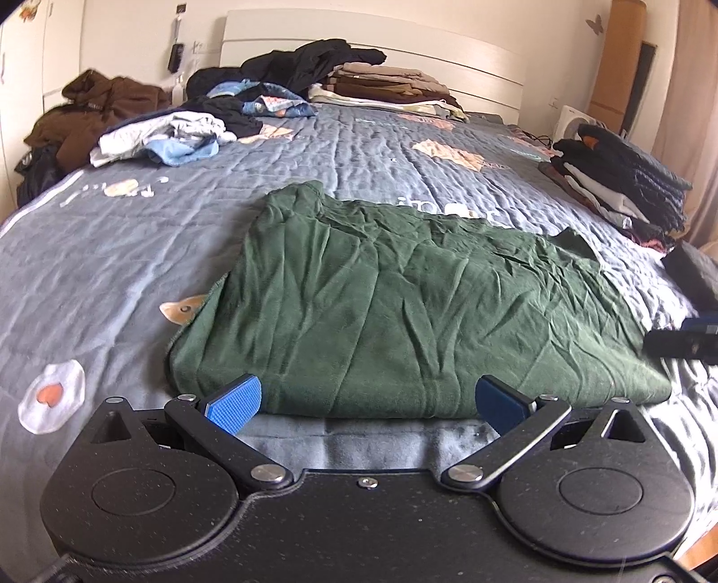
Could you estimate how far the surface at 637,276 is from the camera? 0.454 m
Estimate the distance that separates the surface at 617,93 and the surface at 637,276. 1.835 m
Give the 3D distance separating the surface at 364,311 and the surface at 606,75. 2.352 m
